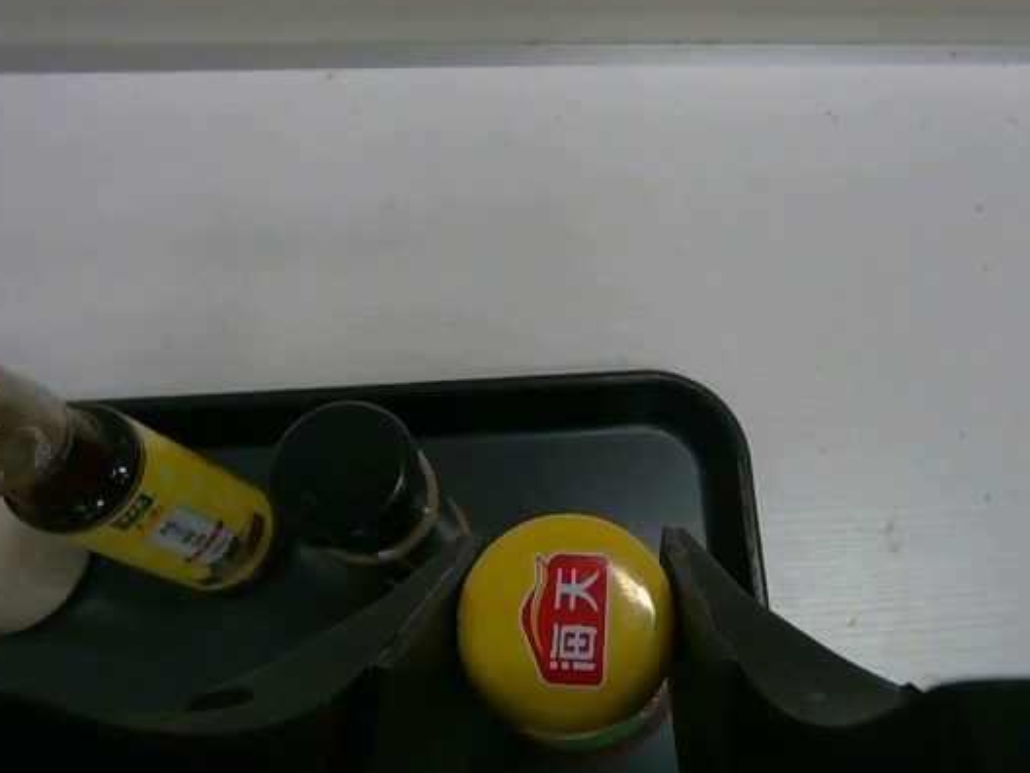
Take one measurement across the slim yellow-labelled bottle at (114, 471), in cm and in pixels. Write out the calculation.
Real size ≈ 3.7 cm
Opposite edges: (84, 546), (136, 421)
Size in the image = sqrt((136 - 84)^2 + (546 - 421)^2) = 135 px
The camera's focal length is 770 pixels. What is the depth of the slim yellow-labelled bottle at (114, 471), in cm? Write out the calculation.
Distance from the camera = focal length * real size / size in the image = 770 * 3.7 / 135 = 21.1 cm
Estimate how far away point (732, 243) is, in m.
0.35
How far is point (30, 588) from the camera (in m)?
0.28
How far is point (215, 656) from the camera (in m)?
0.29
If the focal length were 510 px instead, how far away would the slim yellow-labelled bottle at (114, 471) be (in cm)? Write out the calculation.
Distance from the camera = focal length * real size / size in the image = 510 * 3.7 / 135 = 14.0 cm
